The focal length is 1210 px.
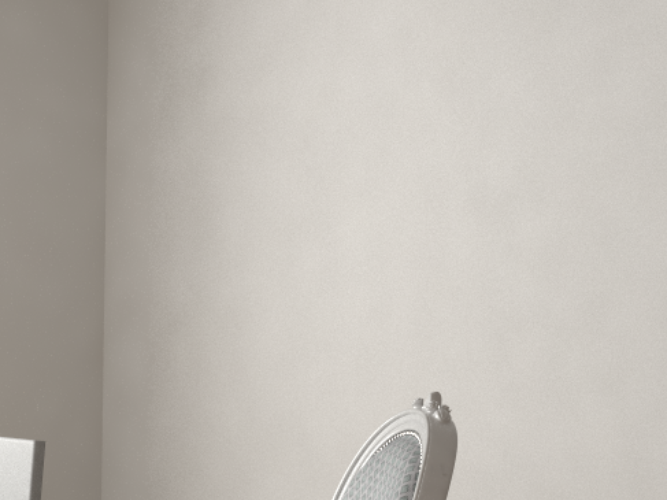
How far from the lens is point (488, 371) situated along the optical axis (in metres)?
3.44

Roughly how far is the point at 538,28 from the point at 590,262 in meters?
0.68

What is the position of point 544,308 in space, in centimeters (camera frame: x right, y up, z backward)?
(58, -16, -332)

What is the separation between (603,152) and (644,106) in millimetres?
166

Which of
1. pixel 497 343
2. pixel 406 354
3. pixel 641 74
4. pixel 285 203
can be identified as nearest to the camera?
pixel 641 74

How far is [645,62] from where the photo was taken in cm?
314

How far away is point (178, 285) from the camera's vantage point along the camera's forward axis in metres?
4.43

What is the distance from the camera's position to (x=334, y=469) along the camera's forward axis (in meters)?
3.84

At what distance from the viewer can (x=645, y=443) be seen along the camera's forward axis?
3.08 meters

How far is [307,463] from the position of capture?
392 centimetres

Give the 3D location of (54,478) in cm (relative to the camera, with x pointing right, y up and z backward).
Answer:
(-103, -85, -454)

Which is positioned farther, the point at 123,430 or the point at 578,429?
the point at 123,430

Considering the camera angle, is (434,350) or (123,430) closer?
(434,350)

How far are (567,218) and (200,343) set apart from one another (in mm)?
1575

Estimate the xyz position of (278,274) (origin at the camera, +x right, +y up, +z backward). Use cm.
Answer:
(-18, -8, -407)

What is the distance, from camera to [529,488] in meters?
3.32

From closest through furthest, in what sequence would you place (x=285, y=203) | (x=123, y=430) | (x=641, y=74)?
(x=641, y=74) → (x=285, y=203) → (x=123, y=430)

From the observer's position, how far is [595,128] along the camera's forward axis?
3.24 m

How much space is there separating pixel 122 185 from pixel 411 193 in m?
1.45

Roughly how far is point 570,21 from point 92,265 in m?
2.20

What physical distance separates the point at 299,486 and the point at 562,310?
1.16m

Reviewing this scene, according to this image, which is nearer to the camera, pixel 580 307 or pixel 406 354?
pixel 580 307

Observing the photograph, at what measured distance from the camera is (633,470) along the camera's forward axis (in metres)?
3.10
